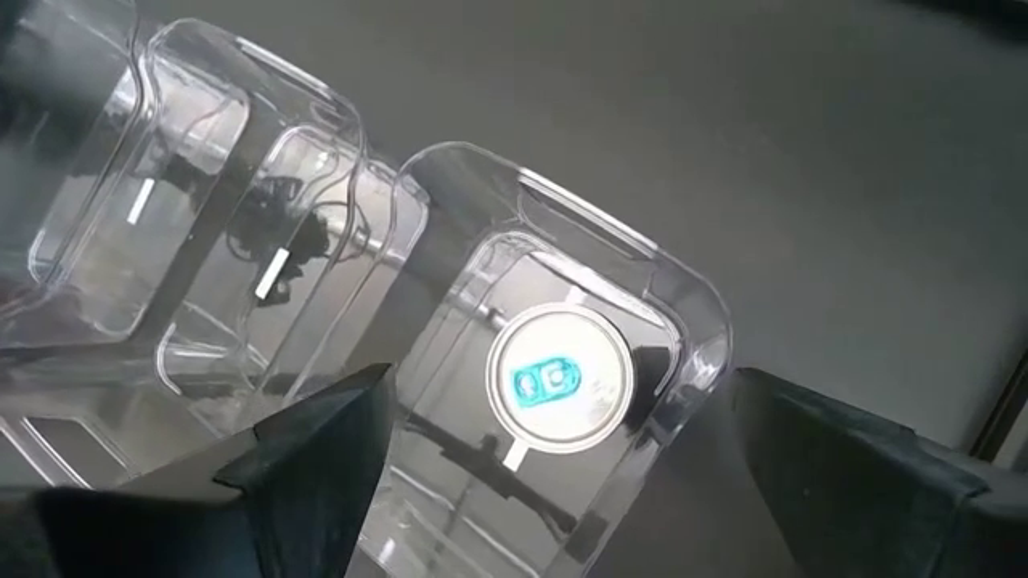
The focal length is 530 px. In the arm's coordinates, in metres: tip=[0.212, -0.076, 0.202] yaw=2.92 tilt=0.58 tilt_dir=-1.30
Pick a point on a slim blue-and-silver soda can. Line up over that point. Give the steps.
Slim blue-and-silver soda can: at (559, 378)
Going straight down, the gripper lands at: (611, 377)
Offset right in the picture ≈ -0.017 m
Offset up in the picture ≈ -0.001 m
Picture right, in the arm's axes = (cos(yaw), sin(yaw)) = (cos(2.92), sin(2.92)) = (-0.976, 0.220)
Picture up, in the arm's axes = (-sin(yaw), cos(yaw)) = (-0.220, -0.976)
Move = offset right * picture right + offset up * picture up = -0.017 * (-0.976, 0.220) + (-0.001) * (-0.220, -0.976) = (0.017, -0.003) m
New position = tip + move = (0.212, -0.076) + (0.017, -0.003) = (0.229, -0.079) m
Distance to move = sqrt(0.017^2 + (-0.003)^2) = 0.017 m
Lined up before the move (within 0.02 m)? 0.017 < 0.02, so yes
